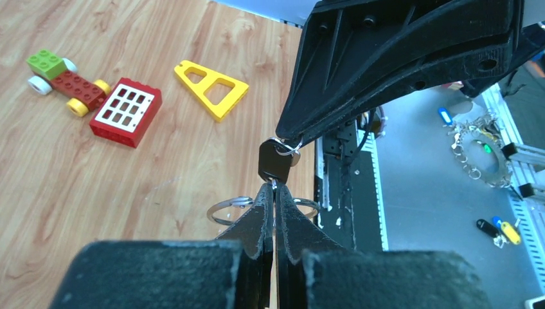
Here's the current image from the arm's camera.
Q: Checking: how far is the point at (344, 112) from my camera right now? Reply in plain English.
A: Estimated at 15.6 cm.
Q: Checking: how far is the point at (17, 190) from my camera right now? Reply in plain English.
A: Estimated at 35.5 cm.
Q: Checking: how far is the point at (133, 168) from my camera right now? Reply in plain English.
A: Estimated at 41.0 cm.
Q: Checking: how far is the point at (384, 246) from my camera right now? Reply in plain English.
A: Estimated at 47.0 cm.
Q: Checking: how far is the point at (402, 117) from my camera right now? Reply in plain English.
A: Estimated at 63.1 cm.
